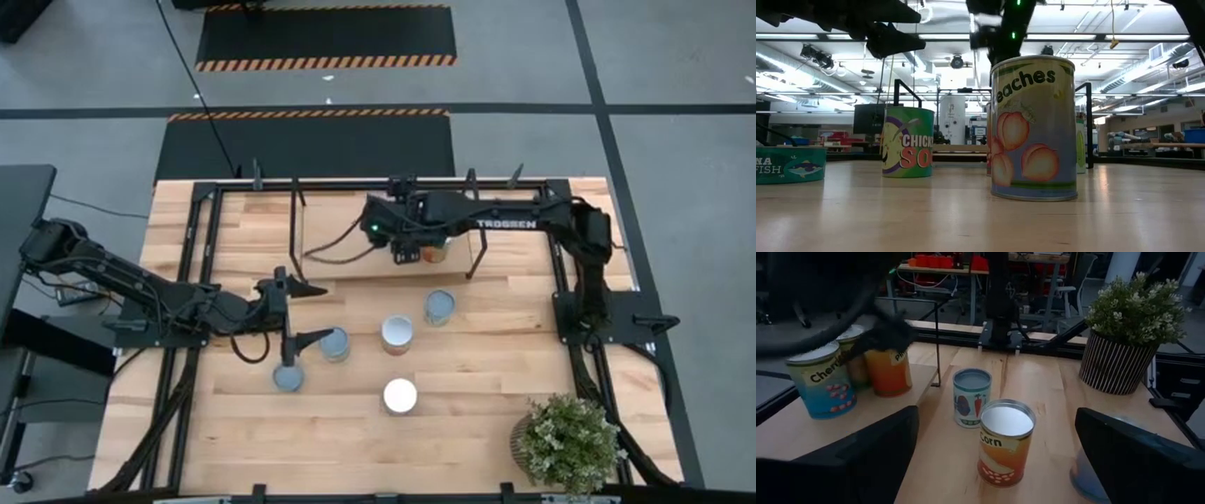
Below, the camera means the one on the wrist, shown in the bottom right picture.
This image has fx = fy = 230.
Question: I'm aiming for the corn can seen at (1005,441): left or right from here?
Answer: Relative to the gripper, the corn can seen at (1005,441) is on the right.

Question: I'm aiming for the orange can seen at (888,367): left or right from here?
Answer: Relative to the gripper, the orange can seen at (888,367) is on the left.

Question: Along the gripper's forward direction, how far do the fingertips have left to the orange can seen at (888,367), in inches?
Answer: The remaining forward travel before the fingers are even with the orange can seen at (888,367) is 9.6in.

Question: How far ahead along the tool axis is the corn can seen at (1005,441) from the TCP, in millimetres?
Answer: Along the tool axis, the corn can seen at (1005,441) sits beyond the tool tip by 127mm.

